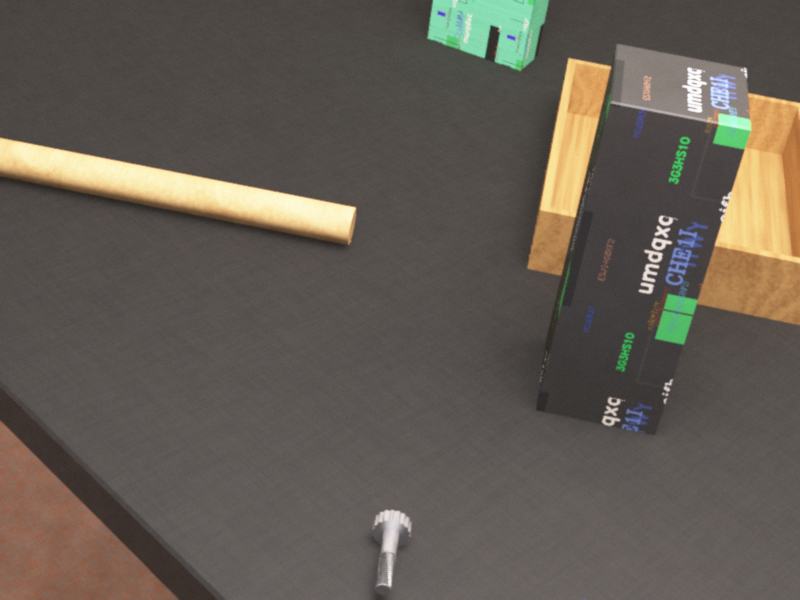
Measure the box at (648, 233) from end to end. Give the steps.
Real size ≈ 21.0 cm
Edge pixels: (603, 423), (690, 58)
Size in pixels = √((690 - 603)² + (423 - 58)²) = 375 px
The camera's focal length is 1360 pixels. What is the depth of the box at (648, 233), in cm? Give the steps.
Depth = focal length · real size / size in pixels = 1360 · 21.0 / 375 = 76.2 cm
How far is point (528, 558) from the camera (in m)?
0.691
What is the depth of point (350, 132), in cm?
102.1
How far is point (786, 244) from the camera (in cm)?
96.4
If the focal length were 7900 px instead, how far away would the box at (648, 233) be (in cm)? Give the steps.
Depth = focal length · real size / size in pixels = 7900 · 21.0 / 375 = 442.4 cm
